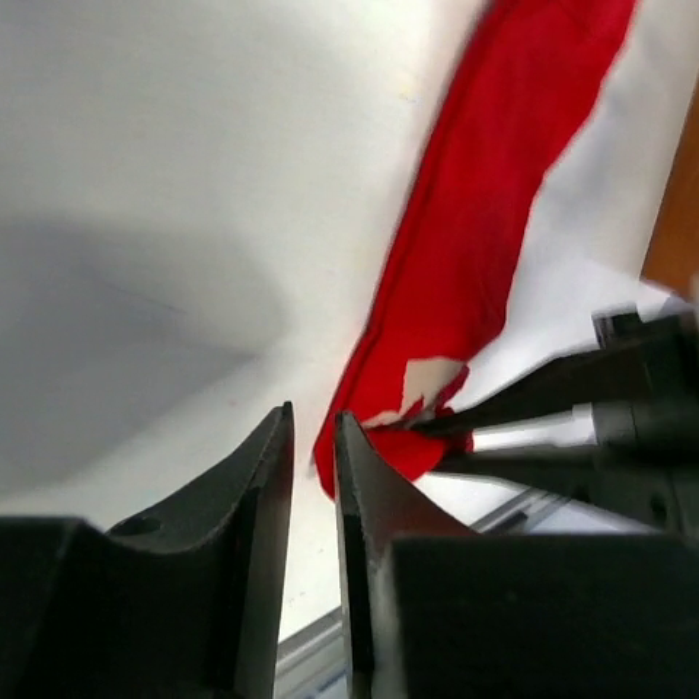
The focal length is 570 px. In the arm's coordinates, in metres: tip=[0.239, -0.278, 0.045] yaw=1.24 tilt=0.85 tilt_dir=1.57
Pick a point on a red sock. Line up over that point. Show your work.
Red sock: pixel (469, 248)
Where the gripper would land: (230, 364)
Error right in the picture ≈ 0.107 m
Error up in the picture ≈ 0.004 m
Picture right, in the arm's axes = (cos(yaw), sin(yaw)) = (cos(1.24), sin(1.24)) = (0.325, 0.946)
Picture up, in the arm's axes = (-sin(yaw), cos(yaw)) = (-0.946, 0.325)
Move = error right · picture right + error up · picture up = 0.107 · (0.325, 0.946) + 0.004 · (-0.946, 0.325) = (0.031, 0.103) m
New position = tip + move = (0.239, -0.278) + (0.031, 0.103) = (0.270, -0.175) m
Distance to move = √(0.031² + 0.103²) = 0.108 m
Lined up to begin with (within 0.02 m)? 0.108 ≥ 0.02, so no
